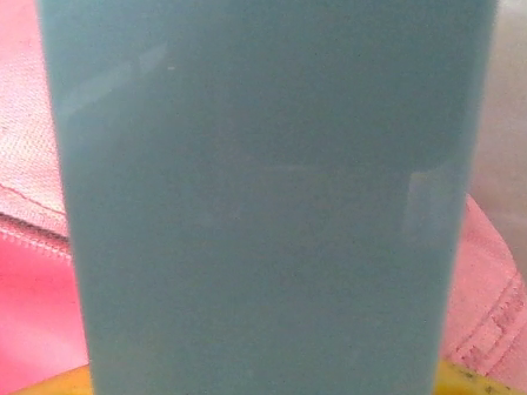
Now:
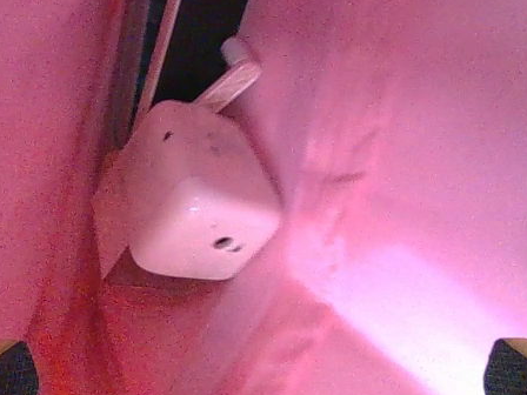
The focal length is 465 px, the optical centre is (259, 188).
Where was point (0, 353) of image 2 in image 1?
on the gripper
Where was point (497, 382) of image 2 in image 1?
on the gripper
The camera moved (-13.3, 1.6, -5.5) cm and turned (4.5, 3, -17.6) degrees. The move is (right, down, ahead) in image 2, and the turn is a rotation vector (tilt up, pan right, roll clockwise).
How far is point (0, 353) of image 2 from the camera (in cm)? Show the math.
In image 1: it moves with the camera, so can't triangulate
Depth ≈ 8.3 cm
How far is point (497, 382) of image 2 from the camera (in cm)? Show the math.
In image 1: it moves with the camera, so can't triangulate
Depth ≈ 9.1 cm
